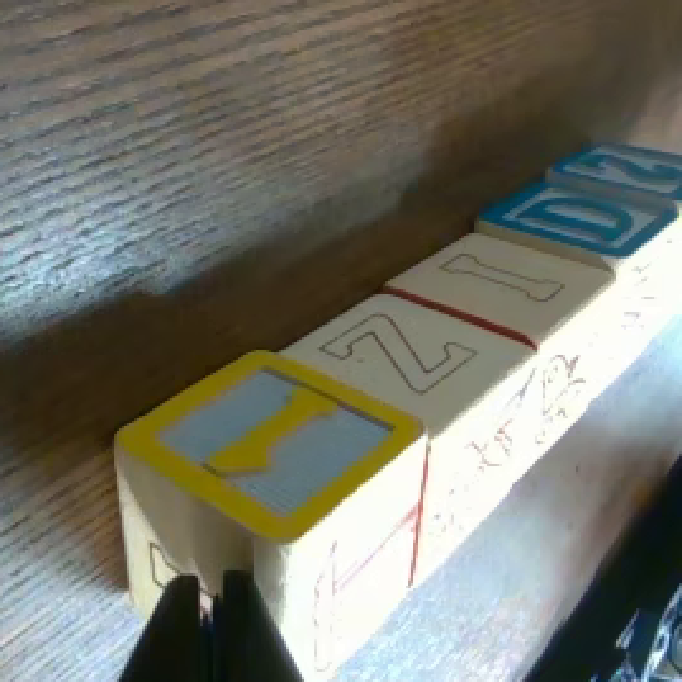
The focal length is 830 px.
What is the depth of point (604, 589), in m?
0.356
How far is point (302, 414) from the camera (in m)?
0.105
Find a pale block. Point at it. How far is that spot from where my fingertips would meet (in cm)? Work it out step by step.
Where the fingertips would meet: at (211, 618), depth ≈ 9.5 cm
Pale block: at (270, 465), depth ≈ 9.7 cm
Forward = object depth - fingertip depth = 9.7 - 9.5 = 0.2 cm
Right of the fingertips ≈ 0.7 cm
Down from the fingertips ≈ -1.7 cm
Total distance = √(forward² + right² + down²) = √(0.2² + 0.7² + (-1.7)²) = 1.8 cm
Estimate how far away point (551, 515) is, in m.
0.264
